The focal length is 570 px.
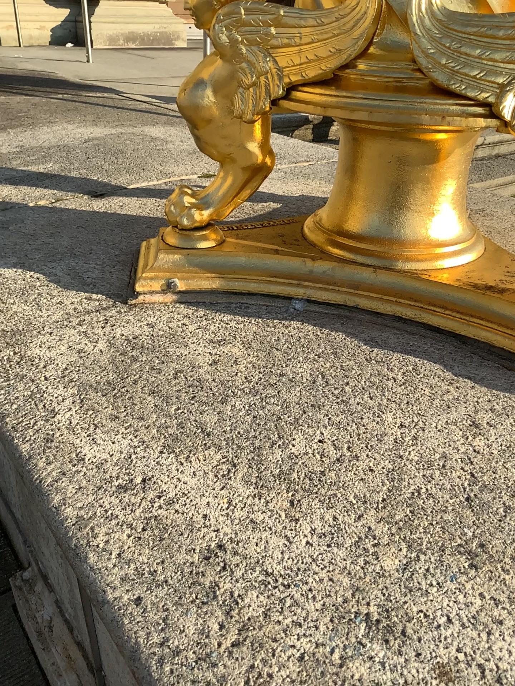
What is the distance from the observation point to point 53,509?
582 mm

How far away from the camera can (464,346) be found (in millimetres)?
830

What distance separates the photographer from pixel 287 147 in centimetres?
210

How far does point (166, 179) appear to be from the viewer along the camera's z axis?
1.57m

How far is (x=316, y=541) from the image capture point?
0.53 m

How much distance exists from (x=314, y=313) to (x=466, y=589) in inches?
19.5

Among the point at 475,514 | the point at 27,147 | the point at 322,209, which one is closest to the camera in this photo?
the point at 475,514

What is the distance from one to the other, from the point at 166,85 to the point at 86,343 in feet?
9.69

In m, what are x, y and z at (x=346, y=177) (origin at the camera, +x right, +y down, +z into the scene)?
(0.15, -0.27, 0.96)

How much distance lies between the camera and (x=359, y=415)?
2.26 ft

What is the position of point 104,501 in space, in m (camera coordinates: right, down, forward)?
(-0.15, 0.16, 0.57)

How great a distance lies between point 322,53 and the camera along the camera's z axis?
75 cm

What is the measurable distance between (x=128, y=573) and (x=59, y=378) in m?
0.33

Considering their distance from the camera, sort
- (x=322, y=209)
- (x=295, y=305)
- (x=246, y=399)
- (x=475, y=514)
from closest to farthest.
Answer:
1. (x=475, y=514)
2. (x=246, y=399)
3. (x=295, y=305)
4. (x=322, y=209)

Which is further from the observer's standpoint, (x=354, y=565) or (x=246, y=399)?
(x=246, y=399)

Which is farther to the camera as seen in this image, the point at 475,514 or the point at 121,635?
the point at 121,635

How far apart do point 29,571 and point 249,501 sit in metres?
1.40

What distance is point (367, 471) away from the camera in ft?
1.99

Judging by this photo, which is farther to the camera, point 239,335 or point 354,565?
point 239,335

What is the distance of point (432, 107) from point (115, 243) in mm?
683

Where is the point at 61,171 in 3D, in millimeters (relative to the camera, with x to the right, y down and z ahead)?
(-555, -468, 1628)

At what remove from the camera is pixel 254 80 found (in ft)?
2.65

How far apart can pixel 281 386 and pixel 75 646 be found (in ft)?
3.55
